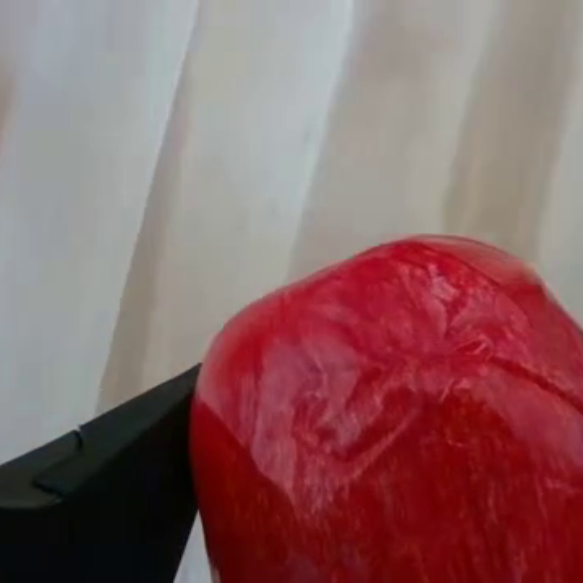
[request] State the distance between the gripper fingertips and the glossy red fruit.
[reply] 4.3 cm
